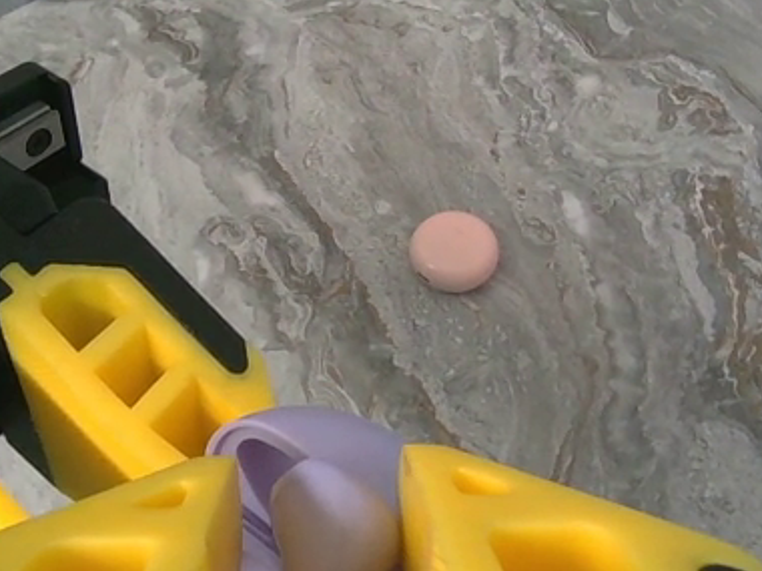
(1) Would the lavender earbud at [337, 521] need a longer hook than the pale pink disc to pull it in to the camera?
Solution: no
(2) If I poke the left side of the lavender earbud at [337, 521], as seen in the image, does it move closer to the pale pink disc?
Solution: yes
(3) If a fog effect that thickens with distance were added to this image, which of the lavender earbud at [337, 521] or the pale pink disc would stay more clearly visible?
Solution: the lavender earbud
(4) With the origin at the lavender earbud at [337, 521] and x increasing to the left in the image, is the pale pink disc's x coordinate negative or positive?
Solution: negative
